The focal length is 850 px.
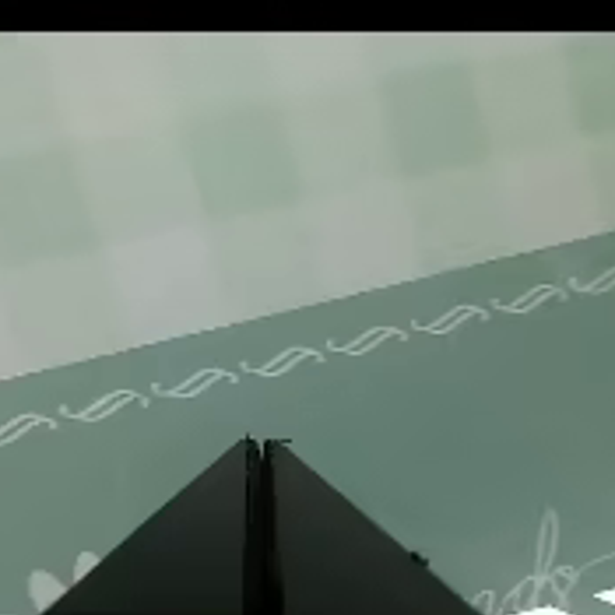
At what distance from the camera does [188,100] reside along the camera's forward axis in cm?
31.1

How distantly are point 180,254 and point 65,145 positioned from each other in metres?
0.06

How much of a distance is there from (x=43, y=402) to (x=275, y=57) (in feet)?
0.51

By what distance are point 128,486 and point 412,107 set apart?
0.596ft

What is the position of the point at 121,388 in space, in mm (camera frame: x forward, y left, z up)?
(311, 69, -30)

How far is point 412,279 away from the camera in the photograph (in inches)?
13.13

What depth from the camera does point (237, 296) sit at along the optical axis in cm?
31.8

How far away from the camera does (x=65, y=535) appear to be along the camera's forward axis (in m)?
0.31

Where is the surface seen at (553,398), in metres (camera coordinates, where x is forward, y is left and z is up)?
(0.348, -0.100, -0.037)

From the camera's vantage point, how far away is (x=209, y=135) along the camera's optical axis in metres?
0.31

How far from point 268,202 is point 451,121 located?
3.13 inches

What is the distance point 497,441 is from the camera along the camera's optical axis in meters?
0.34

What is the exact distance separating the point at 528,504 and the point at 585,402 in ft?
0.16

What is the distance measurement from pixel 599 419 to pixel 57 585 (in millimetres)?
226

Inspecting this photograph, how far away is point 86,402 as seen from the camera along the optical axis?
309 mm

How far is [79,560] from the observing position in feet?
1.02

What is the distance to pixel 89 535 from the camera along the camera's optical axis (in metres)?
0.31

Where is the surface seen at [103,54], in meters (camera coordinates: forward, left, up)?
(0.304, 0.073, 0.091)
